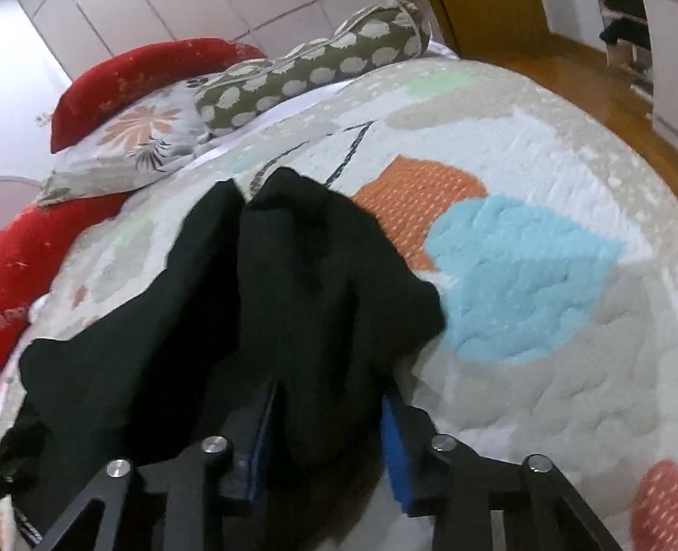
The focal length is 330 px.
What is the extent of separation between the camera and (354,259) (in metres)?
0.134

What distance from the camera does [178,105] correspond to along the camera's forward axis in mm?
577

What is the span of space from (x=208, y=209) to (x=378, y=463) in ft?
0.498

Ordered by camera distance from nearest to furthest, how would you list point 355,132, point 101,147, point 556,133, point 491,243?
point 491,243 < point 556,133 < point 355,132 < point 101,147

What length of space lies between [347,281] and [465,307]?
0.052m

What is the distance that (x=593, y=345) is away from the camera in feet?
0.312

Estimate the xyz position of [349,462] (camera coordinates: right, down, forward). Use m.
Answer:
(0.004, 0.068, 0.106)

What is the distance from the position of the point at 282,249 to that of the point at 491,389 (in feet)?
0.321

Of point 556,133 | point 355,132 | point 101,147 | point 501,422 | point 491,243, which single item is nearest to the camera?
point 501,422

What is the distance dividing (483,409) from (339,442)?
2.09 inches

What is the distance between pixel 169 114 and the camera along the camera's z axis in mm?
559

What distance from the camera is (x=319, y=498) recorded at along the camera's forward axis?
0.329 ft

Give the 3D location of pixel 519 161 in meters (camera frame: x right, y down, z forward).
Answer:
(0.108, -0.069, 0.165)

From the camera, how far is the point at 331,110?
14.04 inches

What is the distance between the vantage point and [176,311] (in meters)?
0.133

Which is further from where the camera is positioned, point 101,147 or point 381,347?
point 101,147

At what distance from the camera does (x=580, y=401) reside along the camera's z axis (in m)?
0.086

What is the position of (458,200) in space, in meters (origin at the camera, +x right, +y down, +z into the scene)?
(0.065, -0.041, 0.166)

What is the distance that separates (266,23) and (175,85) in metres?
1.300

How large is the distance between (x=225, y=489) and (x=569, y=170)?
21.1cm

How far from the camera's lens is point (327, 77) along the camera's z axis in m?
0.441

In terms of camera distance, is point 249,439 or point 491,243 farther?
point 491,243

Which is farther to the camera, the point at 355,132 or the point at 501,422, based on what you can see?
the point at 355,132
